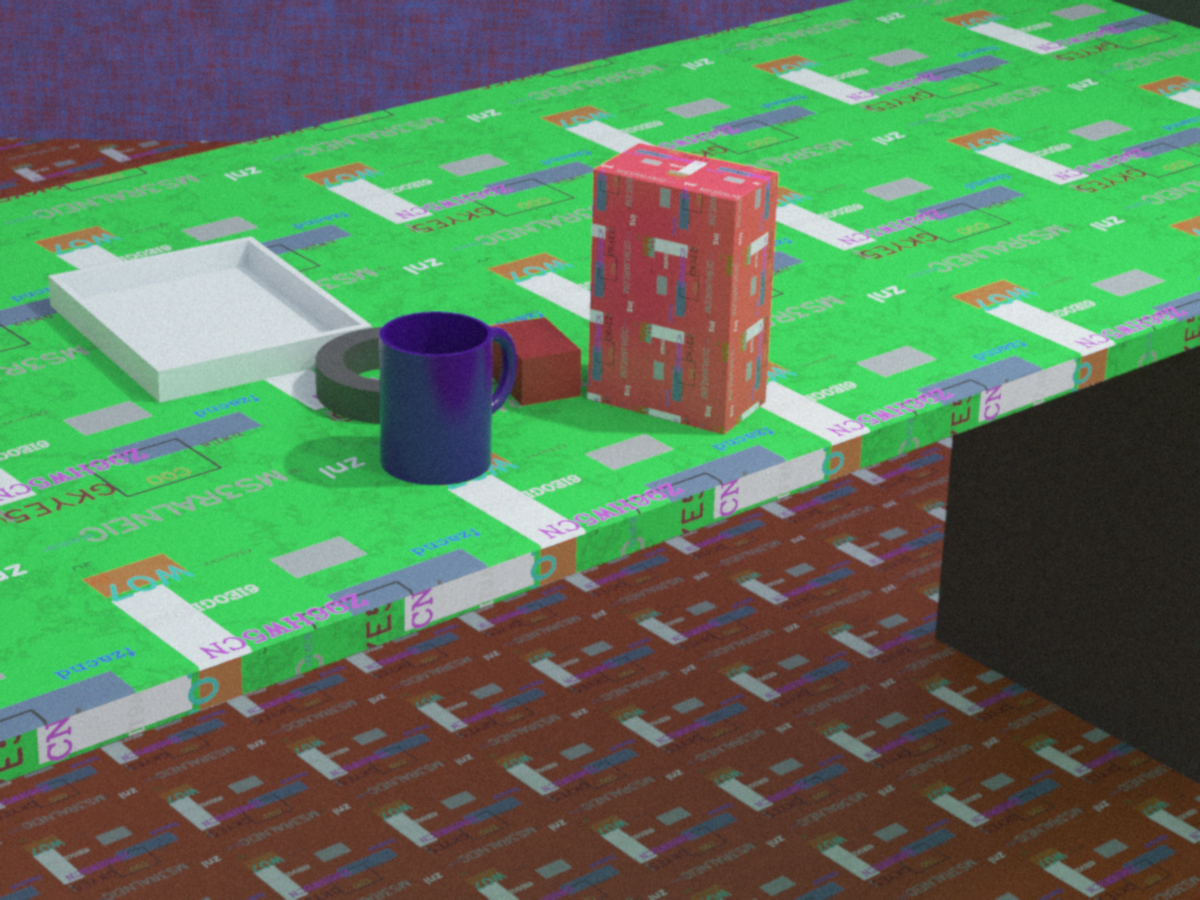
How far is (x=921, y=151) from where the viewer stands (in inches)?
96.64

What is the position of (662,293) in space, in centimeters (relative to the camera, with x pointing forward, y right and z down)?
(191.8, 4.2, -10.4)

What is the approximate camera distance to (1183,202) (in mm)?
2359

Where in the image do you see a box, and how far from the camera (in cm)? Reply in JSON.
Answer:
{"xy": [681, 286], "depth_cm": 190.9}

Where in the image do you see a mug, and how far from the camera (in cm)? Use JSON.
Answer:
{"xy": [440, 395], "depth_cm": 182.9}

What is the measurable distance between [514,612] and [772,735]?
15.30 inches

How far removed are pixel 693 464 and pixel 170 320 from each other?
428mm

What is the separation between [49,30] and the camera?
15.395 ft

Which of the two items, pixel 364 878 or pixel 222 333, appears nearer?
pixel 222 333

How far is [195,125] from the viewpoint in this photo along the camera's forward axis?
4.769 meters

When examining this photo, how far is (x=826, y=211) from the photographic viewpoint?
2320 mm

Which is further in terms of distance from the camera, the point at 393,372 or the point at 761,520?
the point at 761,520

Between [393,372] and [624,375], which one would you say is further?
[624,375]

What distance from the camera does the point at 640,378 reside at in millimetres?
1953

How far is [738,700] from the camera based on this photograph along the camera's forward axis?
3.189 metres

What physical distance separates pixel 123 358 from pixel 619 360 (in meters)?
0.348

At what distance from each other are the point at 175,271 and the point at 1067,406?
1229 mm

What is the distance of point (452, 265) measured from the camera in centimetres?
219.6

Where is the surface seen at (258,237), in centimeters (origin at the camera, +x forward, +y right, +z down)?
(223.8, -26.5, -16.5)
